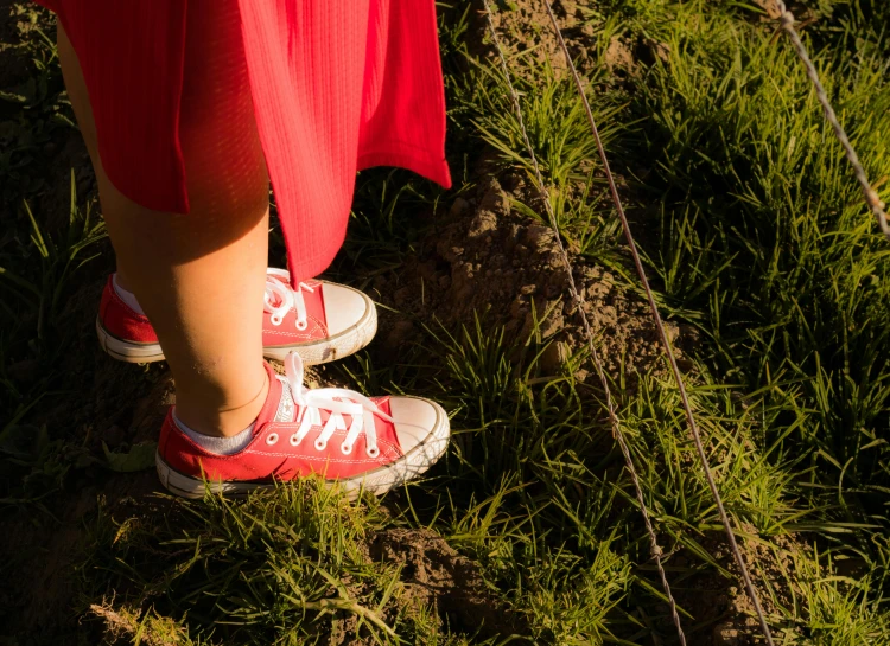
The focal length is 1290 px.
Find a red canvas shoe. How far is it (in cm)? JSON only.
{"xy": [313, 442], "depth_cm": 110.4}
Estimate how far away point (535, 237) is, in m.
1.236
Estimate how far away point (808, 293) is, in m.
1.201
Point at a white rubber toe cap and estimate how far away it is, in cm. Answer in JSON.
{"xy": [414, 420], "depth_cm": 114.7}
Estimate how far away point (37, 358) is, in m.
1.267
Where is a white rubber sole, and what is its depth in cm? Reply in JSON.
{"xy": [347, 485], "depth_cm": 112.1}
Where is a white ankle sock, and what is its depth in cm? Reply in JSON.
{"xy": [217, 441], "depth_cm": 105.0}
